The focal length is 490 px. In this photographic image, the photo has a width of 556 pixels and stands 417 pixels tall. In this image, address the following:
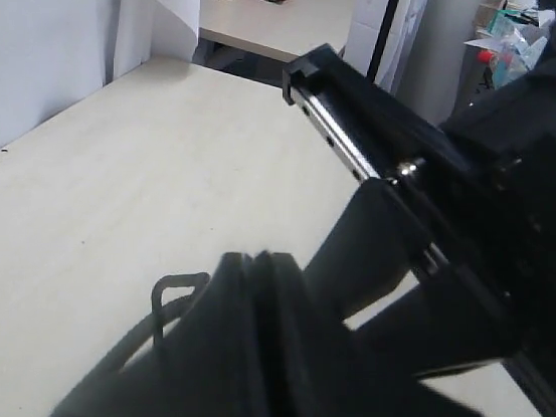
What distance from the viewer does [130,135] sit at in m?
0.629

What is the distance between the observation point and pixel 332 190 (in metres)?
0.616

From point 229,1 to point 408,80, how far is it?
0.940 m

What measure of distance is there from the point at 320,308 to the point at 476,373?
0.382 meters

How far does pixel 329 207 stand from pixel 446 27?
154.9 centimetres

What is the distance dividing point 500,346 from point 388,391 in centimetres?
8.2

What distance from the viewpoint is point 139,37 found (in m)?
0.776

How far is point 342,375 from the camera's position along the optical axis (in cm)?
6.8

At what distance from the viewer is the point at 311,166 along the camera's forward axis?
65.6cm

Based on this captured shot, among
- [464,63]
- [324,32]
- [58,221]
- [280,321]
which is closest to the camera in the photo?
[280,321]

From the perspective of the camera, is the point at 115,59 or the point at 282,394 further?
the point at 115,59

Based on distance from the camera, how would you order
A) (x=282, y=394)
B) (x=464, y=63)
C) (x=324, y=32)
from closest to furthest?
(x=282, y=394), (x=324, y=32), (x=464, y=63)

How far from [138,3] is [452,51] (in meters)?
1.486

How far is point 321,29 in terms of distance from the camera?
4.209 feet

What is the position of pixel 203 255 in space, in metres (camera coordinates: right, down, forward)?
(-0.071, 0.045, 0.471)

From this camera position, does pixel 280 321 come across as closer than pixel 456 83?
Yes

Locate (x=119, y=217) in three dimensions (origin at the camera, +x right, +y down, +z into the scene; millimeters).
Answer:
(-158, 9, 491)

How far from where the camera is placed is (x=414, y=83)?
6.618ft

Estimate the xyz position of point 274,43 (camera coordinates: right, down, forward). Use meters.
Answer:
(-0.007, -0.373, 1.103)

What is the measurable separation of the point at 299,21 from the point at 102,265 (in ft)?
3.475

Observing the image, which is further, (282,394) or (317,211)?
(317,211)

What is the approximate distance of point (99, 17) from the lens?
659 mm

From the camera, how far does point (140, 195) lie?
528 mm
